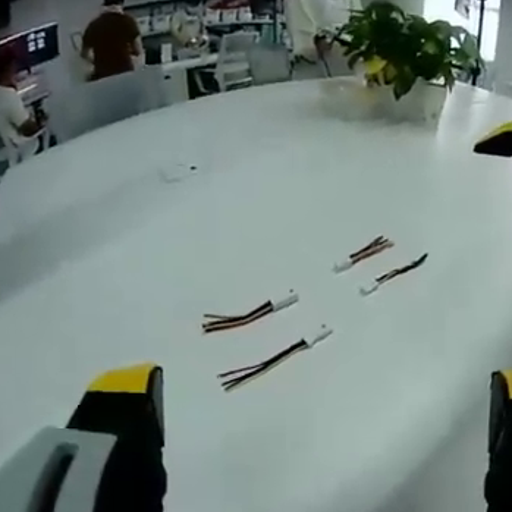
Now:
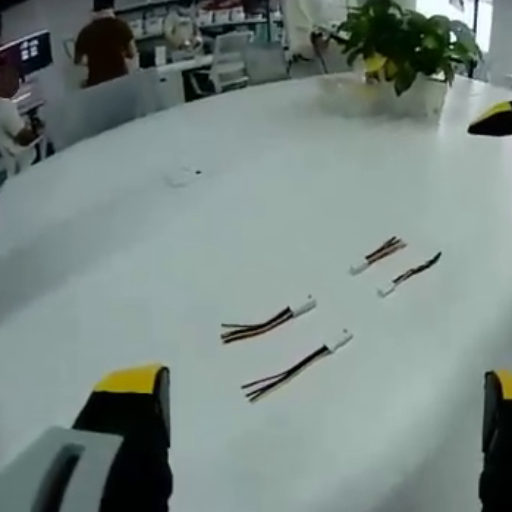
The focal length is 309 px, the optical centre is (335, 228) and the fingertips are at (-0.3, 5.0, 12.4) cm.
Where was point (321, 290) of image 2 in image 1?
[303, 286]
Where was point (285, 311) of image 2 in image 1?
[266, 305]
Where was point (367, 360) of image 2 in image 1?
[349, 357]
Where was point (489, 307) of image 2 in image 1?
[475, 311]
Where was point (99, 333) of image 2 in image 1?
[89, 321]
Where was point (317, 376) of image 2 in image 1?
[296, 369]
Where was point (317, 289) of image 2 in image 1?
[299, 285]
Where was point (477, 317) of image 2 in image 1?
[463, 320]
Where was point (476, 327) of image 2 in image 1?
[461, 330]
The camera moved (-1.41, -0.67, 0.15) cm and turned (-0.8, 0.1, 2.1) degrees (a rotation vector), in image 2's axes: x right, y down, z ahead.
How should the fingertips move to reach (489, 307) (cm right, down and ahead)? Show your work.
Same point in image 1: (475, 311)
Lens distortion: too large to triangulate
Depth by eye: about 27.4 cm
Right of the camera: about 15.4 cm
Down from the camera: about 7.9 cm
From the fingertips = (right, down, depth) - fingertips = (15.4, 7.9, 27.4) - (-0.3, 5.0, 12.4) = (15.7, 2.9, 15.0) cm
Would the fingertips close on that exact spot? no
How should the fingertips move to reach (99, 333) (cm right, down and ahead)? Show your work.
Same point in image 1: (89, 321)
Lens distortion: too large to triangulate
Depth by eye: about 22.7 cm
Right of the camera: about -23.4 cm
Down from the camera: about 10.5 cm
From the fingertips = (right, down, depth) - fingertips = (-23.4, 10.5, 22.7) - (-0.3, 5.0, 12.4) = (-23.1, 5.5, 10.3) cm
Would the fingertips close on that exact spot? no
